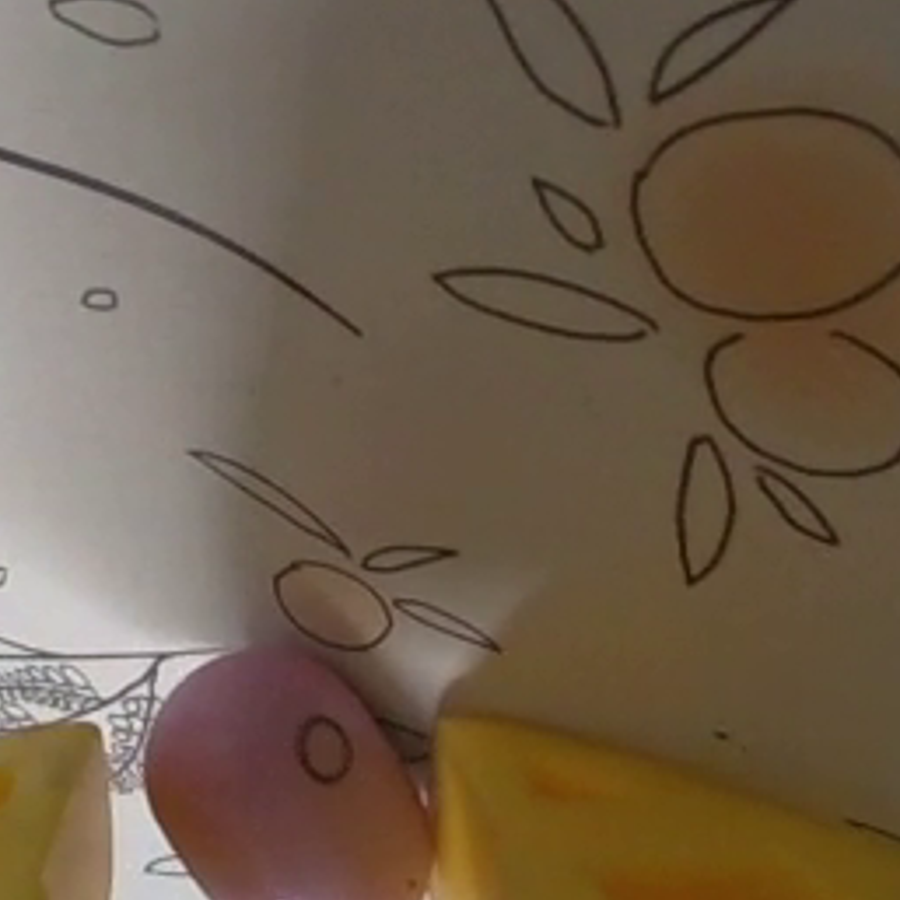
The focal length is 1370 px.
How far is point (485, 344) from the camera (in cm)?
7.3
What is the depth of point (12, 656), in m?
0.115
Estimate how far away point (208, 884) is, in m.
0.092
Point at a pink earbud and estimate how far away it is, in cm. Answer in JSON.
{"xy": [295, 807], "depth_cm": 8.8}
